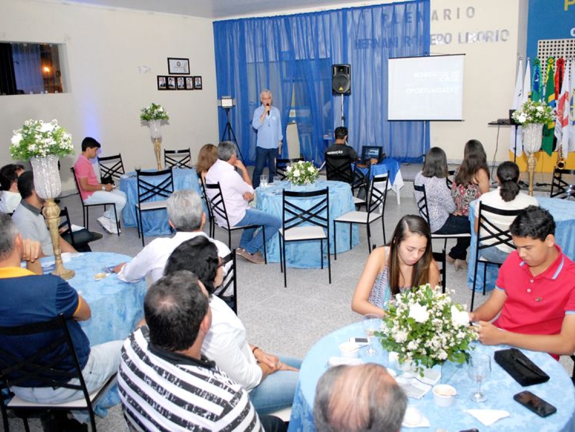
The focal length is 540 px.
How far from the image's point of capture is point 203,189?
637 centimetres

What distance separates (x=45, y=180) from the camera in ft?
10.7

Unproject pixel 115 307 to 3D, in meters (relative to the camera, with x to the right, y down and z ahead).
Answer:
(-1.01, 0.54, 3.15)

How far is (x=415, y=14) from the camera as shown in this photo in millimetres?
9789

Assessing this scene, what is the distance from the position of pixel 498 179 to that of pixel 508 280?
2.19m

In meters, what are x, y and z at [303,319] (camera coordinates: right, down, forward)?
(0.13, 0.84, 4.36)

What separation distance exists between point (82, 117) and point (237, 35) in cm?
415

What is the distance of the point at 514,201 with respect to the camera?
4.30 metres

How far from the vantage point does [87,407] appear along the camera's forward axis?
2538mm

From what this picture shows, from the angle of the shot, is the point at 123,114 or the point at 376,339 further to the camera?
the point at 123,114

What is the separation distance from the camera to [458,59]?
944 cm

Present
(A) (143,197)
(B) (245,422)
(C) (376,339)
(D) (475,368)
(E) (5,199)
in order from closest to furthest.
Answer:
(B) (245,422) → (D) (475,368) → (C) (376,339) → (E) (5,199) → (A) (143,197)

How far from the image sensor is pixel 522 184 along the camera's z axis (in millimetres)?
8121

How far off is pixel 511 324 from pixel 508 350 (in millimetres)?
515

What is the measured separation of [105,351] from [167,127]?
899 centimetres

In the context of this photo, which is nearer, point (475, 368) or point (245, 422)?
point (245, 422)

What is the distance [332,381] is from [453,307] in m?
0.91

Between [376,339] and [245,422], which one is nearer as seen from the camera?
[245,422]

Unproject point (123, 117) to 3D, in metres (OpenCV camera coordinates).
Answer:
(-3.14, -1.89, 10.31)

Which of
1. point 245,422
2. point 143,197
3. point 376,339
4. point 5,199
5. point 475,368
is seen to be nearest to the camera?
point 245,422

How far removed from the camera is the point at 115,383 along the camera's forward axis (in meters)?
3.06

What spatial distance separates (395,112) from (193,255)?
334 inches

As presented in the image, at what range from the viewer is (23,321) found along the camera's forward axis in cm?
236
